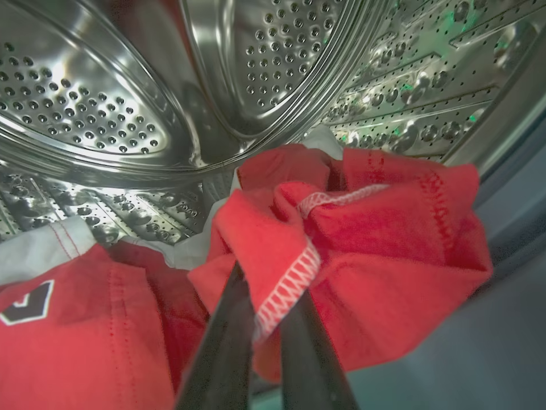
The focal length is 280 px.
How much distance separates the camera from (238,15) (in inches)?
11.32

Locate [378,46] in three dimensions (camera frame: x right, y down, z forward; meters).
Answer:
(0.100, -0.151, 0.270)

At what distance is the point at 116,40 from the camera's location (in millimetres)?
276

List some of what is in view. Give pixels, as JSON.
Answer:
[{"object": "red clothes", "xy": [385, 239]}]

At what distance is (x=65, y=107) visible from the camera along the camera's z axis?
311mm

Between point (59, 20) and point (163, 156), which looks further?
point (163, 156)

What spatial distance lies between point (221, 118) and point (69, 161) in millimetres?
190

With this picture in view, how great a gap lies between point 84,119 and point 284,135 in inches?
9.38

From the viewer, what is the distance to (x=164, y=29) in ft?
0.919

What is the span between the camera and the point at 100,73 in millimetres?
294

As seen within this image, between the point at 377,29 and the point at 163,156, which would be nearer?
the point at 377,29

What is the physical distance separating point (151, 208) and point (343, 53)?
28.0cm

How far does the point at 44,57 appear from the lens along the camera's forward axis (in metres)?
0.276

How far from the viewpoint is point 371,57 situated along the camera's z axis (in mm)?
279

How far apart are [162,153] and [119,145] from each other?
0.053 metres

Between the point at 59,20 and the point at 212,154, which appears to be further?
the point at 212,154

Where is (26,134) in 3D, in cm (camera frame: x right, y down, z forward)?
(-28.6, -8.3, 31.0)

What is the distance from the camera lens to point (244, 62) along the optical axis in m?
0.315
